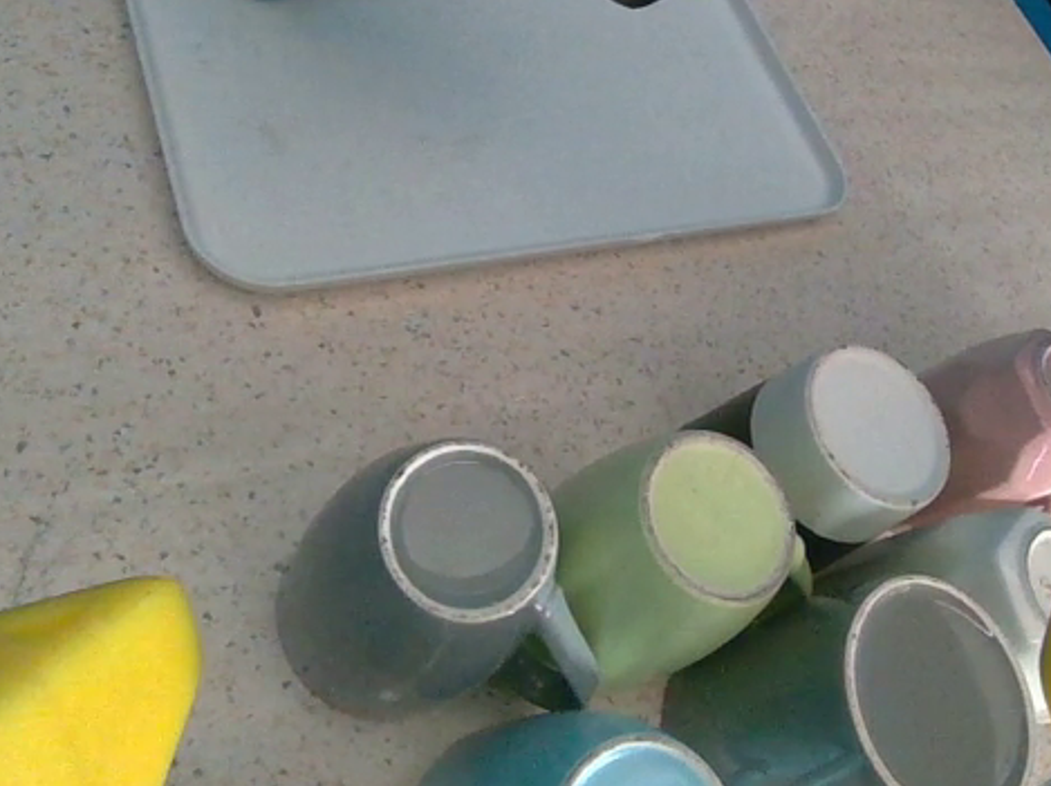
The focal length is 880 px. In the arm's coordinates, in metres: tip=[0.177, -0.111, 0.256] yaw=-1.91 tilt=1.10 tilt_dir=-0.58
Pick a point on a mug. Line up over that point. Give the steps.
Mug: pixel (417, 578)
Where the gripper would land: (295, 783)
Gap right in the image ≈ 0.009 m
Gap up in the image ≈ 0.043 m
Image right, in the arm's axes = (cos(yaw), sin(yaw)) = (cos(-1.91), sin(-1.91)) = (-0.333, -0.943)
Image up, in the arm's axes = (-sin(yaw), cos(yaw)) = (0.943, -0.333)
Move = gap right × image right + gap up × image up = 0.009 × (-0.333, -0.943) + 0.043 × (0.943, -0.333) = (0.038, -0.023) m
New position = tip + move = (0.177, -0.111) + (0.038, -0.023) = (0.215, -0.134) m
Distance to move = √(0.038² + (-0.023)²) = 0.044 m
Lined up before the move (within 0.02 m)? 0.044 ≥ 0.02, so no
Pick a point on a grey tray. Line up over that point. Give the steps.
Grey tray: pixel (478, 115)
Where the gripper would land: (295, 783)
Gap right in the image ≈ 0.030 m
Gap up in the image ≈ 0.309 m
Image right, in the arm's axes = (cos(yaw), sin(yaw)) = (cos(-1.91), sin(-1.91)) = (-0.333, -0.943)
Image up, in the arm's axes = (-sin(yaw), cos(yaw)) = (0.943, -0.333)
Move = gap right × image right + gap up × image up = 0.030 × (-0.333, -0.943) + 0.309 × (0.943, -0.333) = (0.281, -0.131) m
New position = tip + move = (0.177, -0.111) + (0.281, -0.131) = (0.458, -0.242) m
Distance to move = √(0.281² + (-0.131)²) = 0.310 m
Lined up before the move (within 0.02 m)? 0.310 ≥ 0.02, so no
